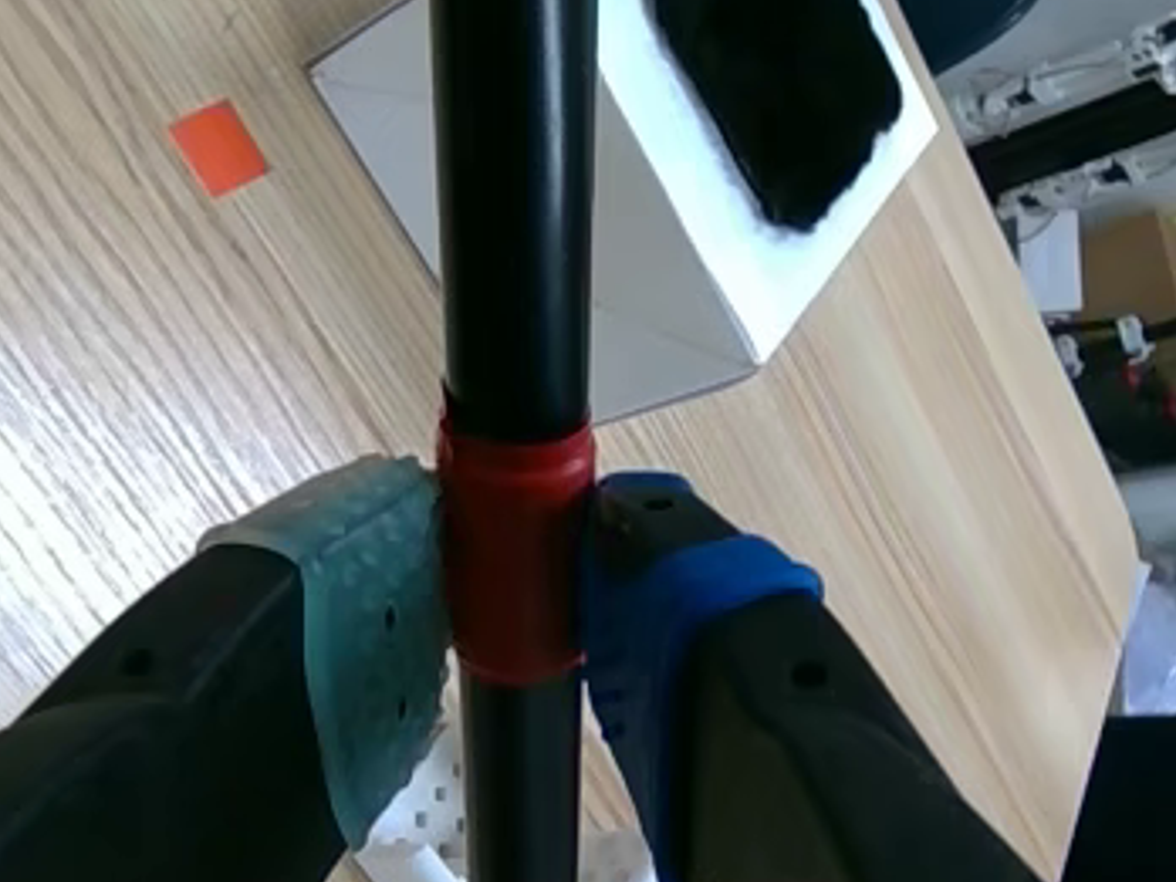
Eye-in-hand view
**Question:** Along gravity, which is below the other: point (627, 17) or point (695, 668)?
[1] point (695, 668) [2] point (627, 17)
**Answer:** [2] point (627, 17)

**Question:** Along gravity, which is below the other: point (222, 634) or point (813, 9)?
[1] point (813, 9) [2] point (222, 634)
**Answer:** [1] point (813, 9)

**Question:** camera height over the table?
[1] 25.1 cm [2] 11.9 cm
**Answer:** [1] 25.1 cm

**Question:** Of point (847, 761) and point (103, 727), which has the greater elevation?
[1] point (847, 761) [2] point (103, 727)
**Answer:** [1] point (847, 761)

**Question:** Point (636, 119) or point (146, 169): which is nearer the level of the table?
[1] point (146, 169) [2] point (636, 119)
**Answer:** [1] point (146, 169)

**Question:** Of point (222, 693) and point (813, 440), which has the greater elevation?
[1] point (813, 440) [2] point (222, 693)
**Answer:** [2] point (222, 693)

